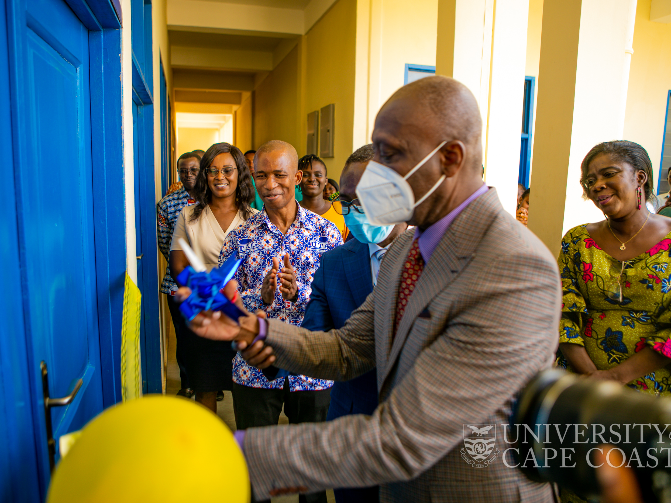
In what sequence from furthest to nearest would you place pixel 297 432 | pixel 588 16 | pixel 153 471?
1. pixel 588 16
2. pixel 297 432
3. pixel 153 471

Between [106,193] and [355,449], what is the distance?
1335 millimetres

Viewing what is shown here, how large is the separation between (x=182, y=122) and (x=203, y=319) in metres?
26.4

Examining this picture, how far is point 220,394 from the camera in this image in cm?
398

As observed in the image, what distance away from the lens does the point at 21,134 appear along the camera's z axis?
90 cm

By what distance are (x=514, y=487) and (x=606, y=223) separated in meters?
1.45

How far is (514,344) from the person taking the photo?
952 mm

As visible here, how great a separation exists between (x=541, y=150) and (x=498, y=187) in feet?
4.74

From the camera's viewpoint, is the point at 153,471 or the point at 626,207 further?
the point at 626,207

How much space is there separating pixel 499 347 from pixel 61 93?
4.43 ft

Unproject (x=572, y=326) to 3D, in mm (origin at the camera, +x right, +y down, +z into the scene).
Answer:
(1001, 318, 1979)

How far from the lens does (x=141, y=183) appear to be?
11.4 feet

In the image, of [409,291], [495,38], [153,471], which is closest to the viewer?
[153,471]

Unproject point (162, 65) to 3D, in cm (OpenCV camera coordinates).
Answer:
(-183, -196, 483)

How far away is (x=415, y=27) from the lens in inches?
224

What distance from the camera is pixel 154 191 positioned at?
143 inches

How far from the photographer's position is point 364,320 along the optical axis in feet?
4.77

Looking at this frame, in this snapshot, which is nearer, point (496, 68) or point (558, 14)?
point (558, 14)

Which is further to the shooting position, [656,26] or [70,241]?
[656,26]

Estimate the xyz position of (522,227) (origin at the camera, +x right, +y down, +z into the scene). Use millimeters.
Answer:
(439, -56, 1098)

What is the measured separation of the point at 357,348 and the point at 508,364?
22.4 inches

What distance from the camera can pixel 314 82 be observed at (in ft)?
23.9

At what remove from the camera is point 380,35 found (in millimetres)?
5572
